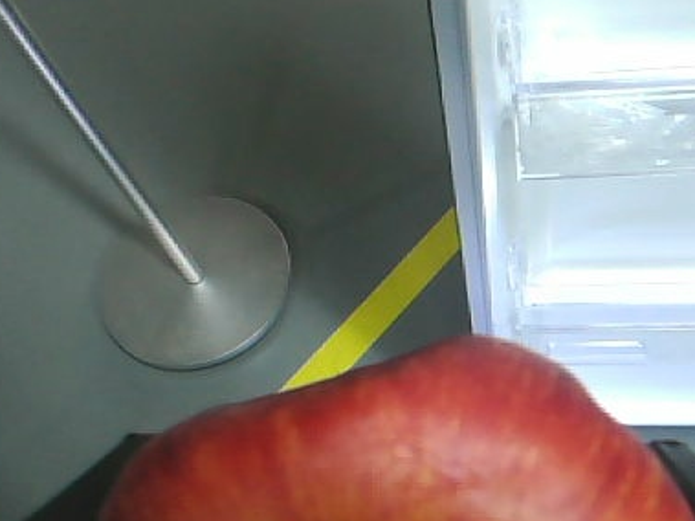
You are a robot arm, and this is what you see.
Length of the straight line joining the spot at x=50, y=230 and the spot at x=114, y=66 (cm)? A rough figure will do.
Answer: 33 cm.
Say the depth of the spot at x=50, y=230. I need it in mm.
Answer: 1420 mm.
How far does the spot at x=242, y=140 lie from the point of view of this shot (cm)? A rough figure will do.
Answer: 145 cm.
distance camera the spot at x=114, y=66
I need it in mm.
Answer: 1583 mm.
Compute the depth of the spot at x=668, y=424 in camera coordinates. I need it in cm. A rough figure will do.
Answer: 100 cm.
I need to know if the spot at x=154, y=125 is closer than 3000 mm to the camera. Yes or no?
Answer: Yes.
